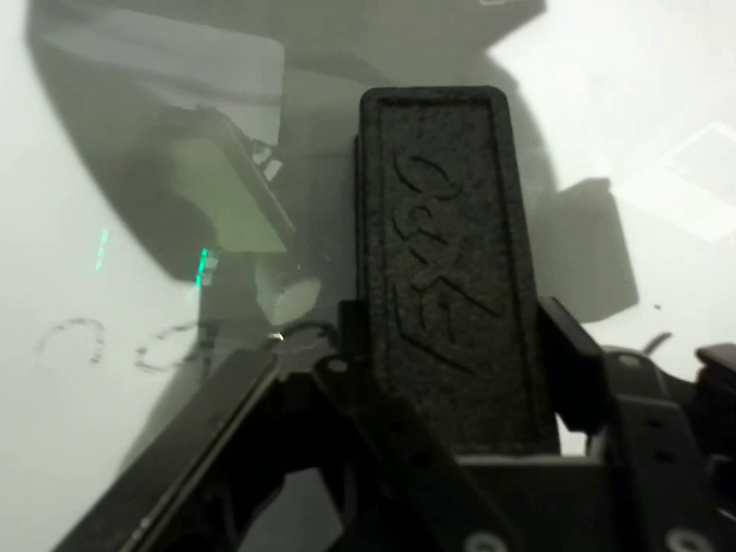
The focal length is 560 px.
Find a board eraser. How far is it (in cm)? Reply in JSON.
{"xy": [445, 230], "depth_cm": 16.0}
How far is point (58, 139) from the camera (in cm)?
19.8
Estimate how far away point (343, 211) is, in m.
0.20
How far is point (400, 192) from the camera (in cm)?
16.4
